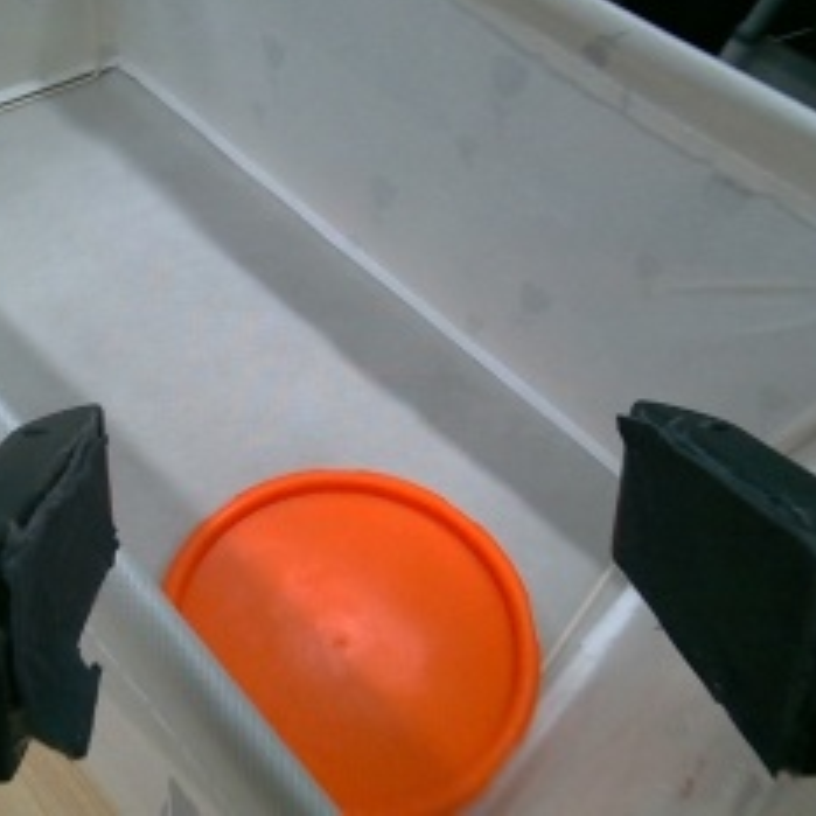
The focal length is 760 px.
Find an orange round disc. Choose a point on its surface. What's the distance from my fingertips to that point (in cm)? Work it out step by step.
Where the fingertips would meet: at (360, 439), depth: about 11.2 cm
Orange round disc: at (355, 635), depth: about 31.2 cm
Ahead = object depth - fingertip depth = 31.2 - 11.2 = 20.0 cm
Right of the fingertips: about 1.4 cm
Down from the fingertips: about 9.2 cm
Straight-line distance = sqrt(ahead^2 + right^2 + down^2) = sqrt(20.0^2 + 1.4^2 + 9.2^2) = 22.1 cm
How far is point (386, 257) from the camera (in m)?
0.43
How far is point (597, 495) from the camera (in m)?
0.38
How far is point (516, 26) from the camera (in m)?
0.31
